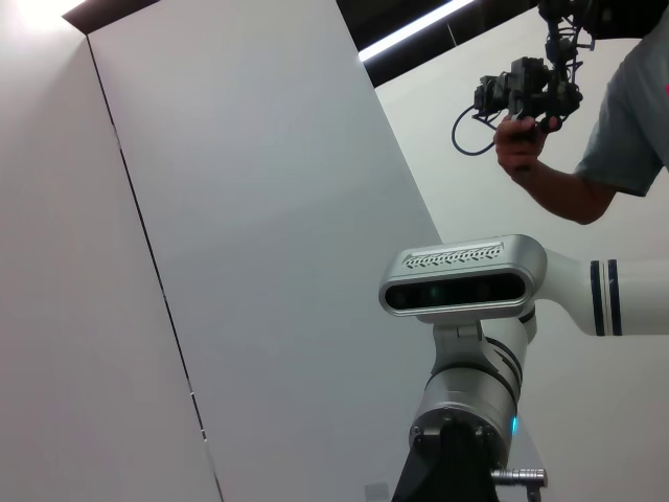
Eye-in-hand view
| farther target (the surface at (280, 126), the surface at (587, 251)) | the surface at (587, 251) |
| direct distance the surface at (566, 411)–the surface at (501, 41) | 5.8 feet |
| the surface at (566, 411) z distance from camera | 7.8 feet |
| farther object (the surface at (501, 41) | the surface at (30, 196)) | the surface at (501, 41) |
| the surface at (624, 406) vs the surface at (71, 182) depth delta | 4.8 feet |
